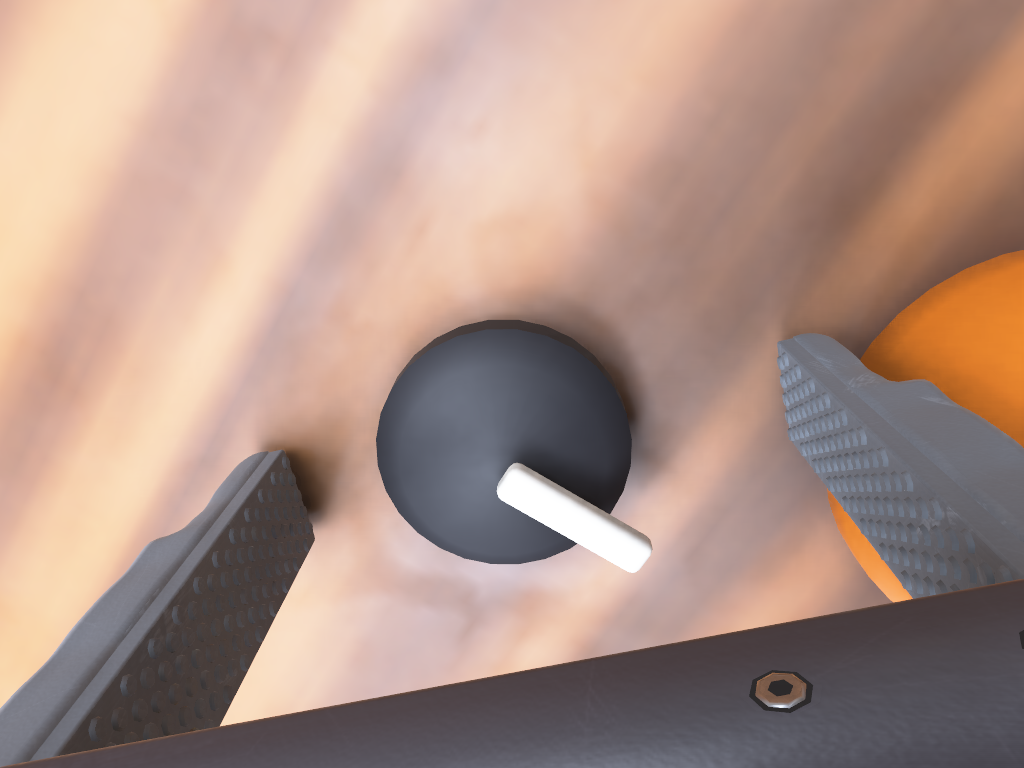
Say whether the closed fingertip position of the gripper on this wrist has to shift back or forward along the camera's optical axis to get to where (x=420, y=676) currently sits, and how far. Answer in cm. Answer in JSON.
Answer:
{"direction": "forward", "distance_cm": 2.6}

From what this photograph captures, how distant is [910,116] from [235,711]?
8.40 inches

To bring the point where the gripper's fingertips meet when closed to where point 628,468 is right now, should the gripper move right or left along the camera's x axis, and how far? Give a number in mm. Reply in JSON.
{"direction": "right", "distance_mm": 20}

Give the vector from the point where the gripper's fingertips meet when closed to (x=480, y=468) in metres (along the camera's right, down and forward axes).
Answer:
(-0.012, 0.004, -0.013)

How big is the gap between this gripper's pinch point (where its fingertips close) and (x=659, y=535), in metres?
0.039

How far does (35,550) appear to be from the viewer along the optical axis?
202 mm

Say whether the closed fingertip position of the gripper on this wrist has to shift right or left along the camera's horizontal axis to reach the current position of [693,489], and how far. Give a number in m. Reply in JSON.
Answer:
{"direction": "right", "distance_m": 0.037}

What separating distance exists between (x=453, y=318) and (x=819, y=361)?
3.00 inches

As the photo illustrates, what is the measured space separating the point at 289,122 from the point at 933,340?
5.40 inches

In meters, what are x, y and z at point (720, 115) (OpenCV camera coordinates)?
(0.042, -0.054, 0.166)

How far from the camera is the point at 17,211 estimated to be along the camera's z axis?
0.175m

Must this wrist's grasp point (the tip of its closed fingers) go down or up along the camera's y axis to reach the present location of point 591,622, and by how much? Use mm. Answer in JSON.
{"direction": "down", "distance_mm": 46}

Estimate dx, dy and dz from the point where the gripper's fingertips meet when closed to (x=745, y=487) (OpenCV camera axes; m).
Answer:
(0.049, 0.011, 0.007)

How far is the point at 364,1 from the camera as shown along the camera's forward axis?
16.0cm

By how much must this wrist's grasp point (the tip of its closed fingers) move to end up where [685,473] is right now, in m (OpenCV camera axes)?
(0.035, 0.007, 0.006)

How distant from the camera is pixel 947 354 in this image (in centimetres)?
16.0

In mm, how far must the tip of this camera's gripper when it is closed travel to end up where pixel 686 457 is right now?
36

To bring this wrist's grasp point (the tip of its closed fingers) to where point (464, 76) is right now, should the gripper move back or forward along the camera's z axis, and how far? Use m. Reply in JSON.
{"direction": "back", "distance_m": 0.021}

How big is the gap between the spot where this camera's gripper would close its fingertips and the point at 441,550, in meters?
0.038

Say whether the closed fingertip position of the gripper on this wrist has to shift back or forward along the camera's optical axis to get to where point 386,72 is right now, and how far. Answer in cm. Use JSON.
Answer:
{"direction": "back", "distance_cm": 2.1}
